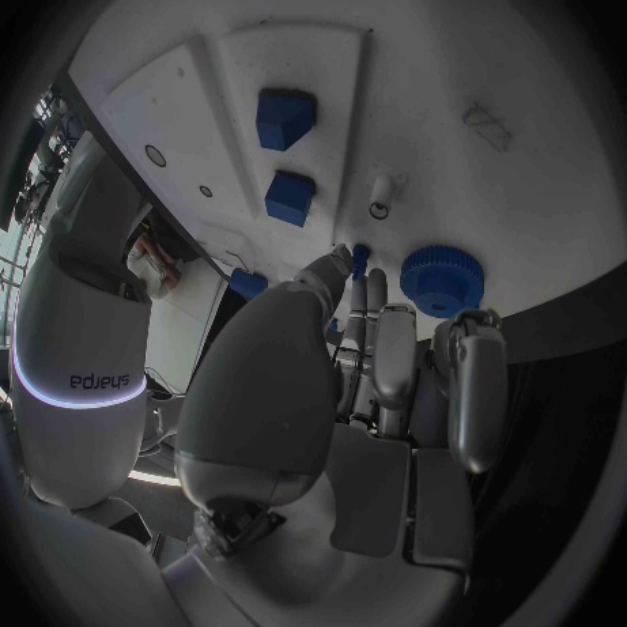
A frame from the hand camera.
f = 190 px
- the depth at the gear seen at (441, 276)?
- 0.092m.
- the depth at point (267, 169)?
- 0.084m.
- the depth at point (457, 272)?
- 0.084m.
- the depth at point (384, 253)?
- 0.120m.
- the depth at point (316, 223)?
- 0.112m.
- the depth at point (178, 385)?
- 1.445m.
